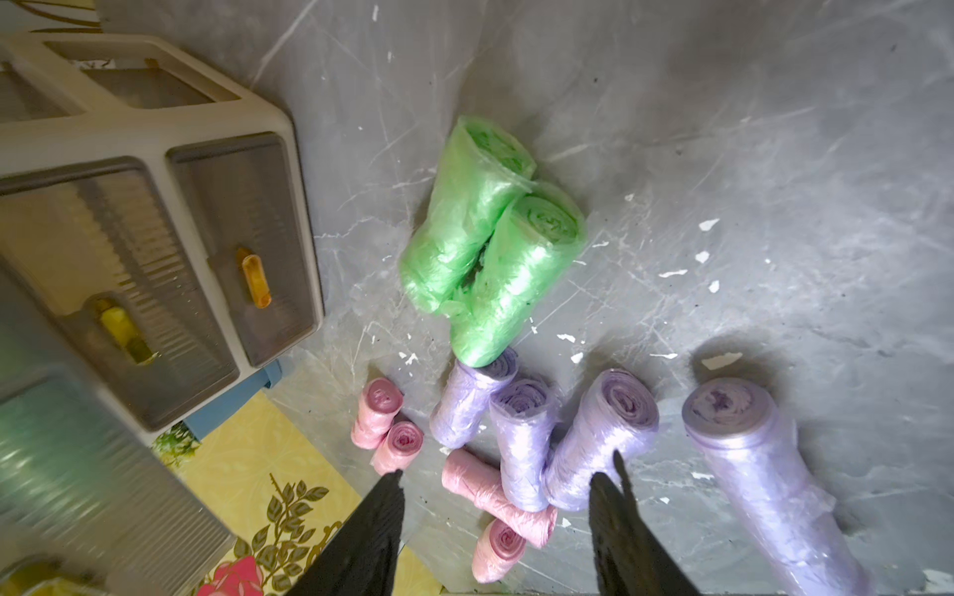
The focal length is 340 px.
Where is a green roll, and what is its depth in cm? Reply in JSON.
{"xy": [485, 170], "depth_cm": 13.5}
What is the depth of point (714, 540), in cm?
21.2
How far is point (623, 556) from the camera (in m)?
0.07
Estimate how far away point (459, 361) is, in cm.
21.6
